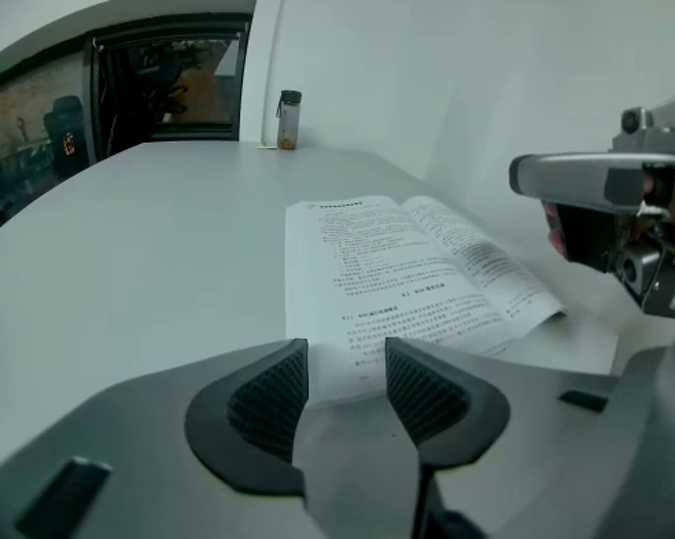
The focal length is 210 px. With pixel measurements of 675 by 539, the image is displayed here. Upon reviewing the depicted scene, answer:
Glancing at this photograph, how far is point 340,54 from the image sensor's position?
548mm

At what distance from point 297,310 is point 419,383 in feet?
0.351

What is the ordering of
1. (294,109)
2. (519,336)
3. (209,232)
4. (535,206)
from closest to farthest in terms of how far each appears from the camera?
(519,336) → (209,232) → (535,206) → (294,109)

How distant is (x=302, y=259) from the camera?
0.204m

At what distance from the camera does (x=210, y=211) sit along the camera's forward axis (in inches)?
9.85

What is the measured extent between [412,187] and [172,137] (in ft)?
4.756

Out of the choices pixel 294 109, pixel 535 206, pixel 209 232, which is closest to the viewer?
pixel 209 232

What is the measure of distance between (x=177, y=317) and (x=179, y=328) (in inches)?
0.41

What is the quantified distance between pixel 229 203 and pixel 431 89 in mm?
706

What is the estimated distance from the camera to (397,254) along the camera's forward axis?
20.6 cm

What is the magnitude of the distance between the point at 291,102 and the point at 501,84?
71.2 cm

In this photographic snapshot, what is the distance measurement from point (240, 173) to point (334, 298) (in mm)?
367

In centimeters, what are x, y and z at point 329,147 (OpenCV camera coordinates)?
(-3.7, -52.0, 79.2)

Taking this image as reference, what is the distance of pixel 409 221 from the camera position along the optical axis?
265mm

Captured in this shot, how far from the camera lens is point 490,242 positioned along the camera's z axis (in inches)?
8.82

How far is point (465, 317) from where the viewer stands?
14.6 centimetres

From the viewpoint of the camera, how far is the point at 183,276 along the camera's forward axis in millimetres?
163

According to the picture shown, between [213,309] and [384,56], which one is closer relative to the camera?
[213,309]

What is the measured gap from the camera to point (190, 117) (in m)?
0.934

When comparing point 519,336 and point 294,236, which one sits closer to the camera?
point 519,336

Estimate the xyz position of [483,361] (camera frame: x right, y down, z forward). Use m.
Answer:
(0.052, 0.035, 0.063)

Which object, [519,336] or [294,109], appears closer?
[519,336]

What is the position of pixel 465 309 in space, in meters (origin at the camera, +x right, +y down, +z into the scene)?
(0.103, 0.034, 0.151)
